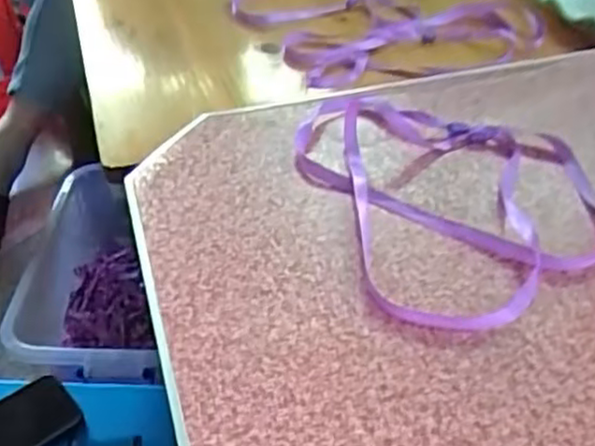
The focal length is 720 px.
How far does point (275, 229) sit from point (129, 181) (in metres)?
0.117

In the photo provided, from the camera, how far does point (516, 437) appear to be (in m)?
0.335

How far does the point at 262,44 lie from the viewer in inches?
26.61

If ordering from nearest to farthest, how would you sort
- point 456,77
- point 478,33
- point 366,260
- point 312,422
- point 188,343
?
point 312,422 → point 188,343 → point 366,260 → point 456,77 → point 478,33

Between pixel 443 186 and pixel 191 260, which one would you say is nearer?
pixel 191 260

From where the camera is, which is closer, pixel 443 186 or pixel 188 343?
pixel 188 343

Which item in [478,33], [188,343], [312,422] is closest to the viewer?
[312,422]

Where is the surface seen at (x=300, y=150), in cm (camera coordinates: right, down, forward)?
(0.2, -5.0, 50.1)

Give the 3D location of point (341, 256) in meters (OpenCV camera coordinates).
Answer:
(0.026, 0.020, 0.430)

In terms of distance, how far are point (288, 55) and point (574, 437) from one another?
429mm

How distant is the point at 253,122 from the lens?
53.7cm

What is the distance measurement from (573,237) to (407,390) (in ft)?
0.504

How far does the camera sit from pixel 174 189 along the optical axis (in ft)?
1.586

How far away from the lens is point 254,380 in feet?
1.180

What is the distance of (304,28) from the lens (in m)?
0.685

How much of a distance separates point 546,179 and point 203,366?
25.9cm

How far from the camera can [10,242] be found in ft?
5.122

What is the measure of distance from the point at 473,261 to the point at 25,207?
1.317 meters

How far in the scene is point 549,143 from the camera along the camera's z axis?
19.60 inches

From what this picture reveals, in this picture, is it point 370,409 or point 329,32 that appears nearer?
point 370,409

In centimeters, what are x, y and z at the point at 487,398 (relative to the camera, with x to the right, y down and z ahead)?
(9.3, 8.6, 35.0)

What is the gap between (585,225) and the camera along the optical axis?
0.443 m
